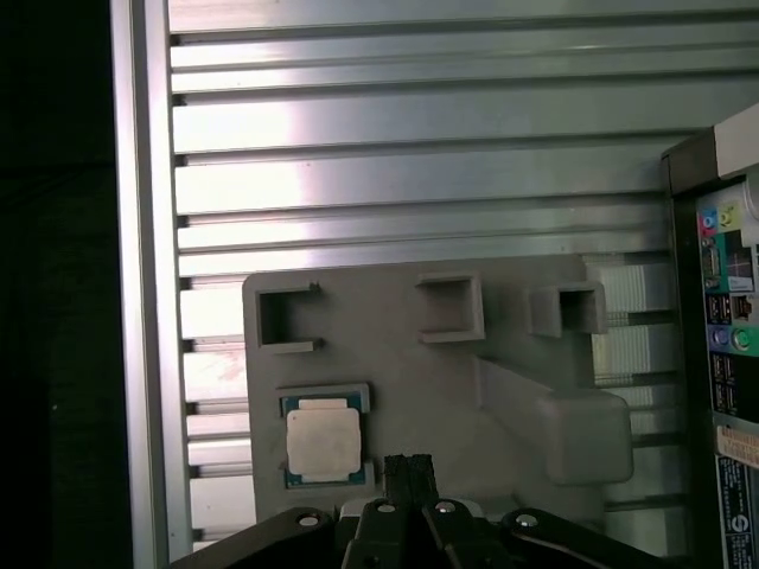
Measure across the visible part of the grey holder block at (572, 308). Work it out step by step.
Actual size ≈ 4.4 cm
Edge pixels: (528, 313), (605, 306)
Size in pixels = sqrt((605 - 528)^2 + (313 - 306)^2) = 77 px
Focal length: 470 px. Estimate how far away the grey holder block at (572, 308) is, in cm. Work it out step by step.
Depth = focal length * actual size / size in pixels = 470 * 4.4 / 77 = 26.9 cm
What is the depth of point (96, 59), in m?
1.114
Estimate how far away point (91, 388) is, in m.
1.100
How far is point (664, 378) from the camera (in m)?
0.305
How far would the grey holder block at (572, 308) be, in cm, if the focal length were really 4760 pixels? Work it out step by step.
Depth = focal length * actual size / size in pixels = 4760 * 4.4 / 77 = 272.0 cm
